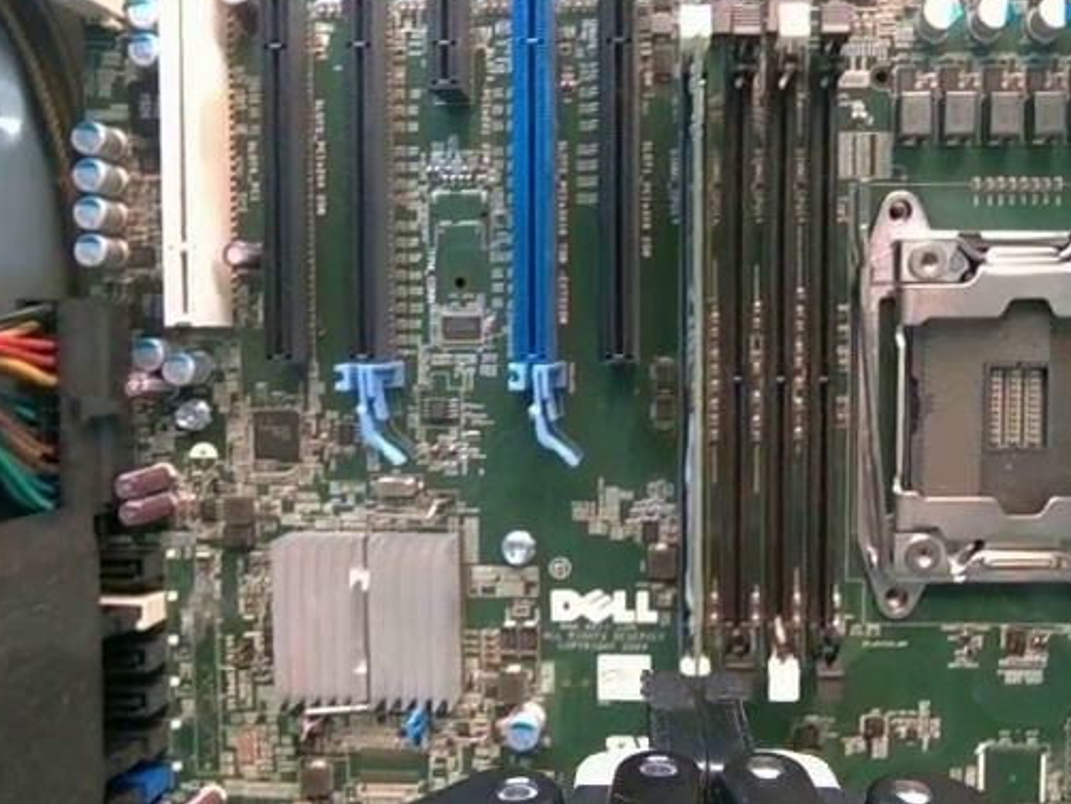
### From the point of view of a person staring straight into this camera, is the heatsink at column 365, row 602 toward their left or right?
Right.

### If this photo were flipped top-to-bottom, on which side would the heatsink appear, right or left?
Left.

### Is less or more of the motherboard at column 769, row 267 found on the photo's right half than on its left half?
More.

### Would lifting the motherboard at column 769, row 267 straight up in the picture leave it on the right side of the image?
Yes.

